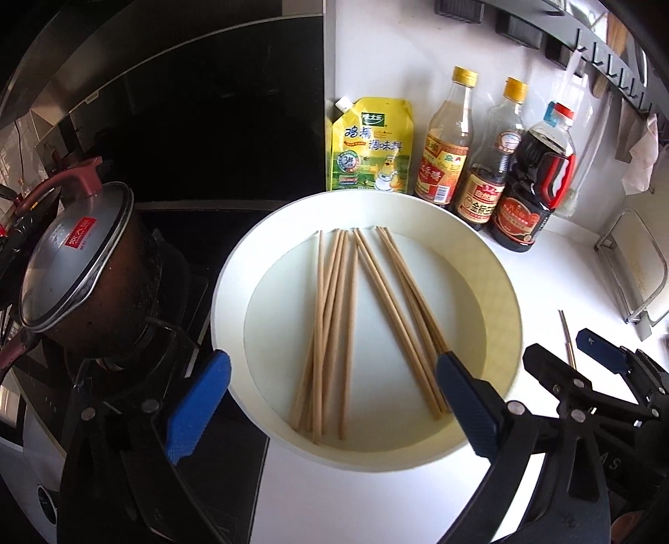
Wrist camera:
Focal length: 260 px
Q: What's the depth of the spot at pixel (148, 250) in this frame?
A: 22.2cm
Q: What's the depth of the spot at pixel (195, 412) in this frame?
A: 7.2cm
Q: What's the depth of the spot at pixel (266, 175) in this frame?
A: 35.8cm
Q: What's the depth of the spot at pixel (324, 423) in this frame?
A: 19.5cm
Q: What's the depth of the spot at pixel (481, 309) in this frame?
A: 26.3cm
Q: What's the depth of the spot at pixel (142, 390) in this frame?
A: 21.8cm
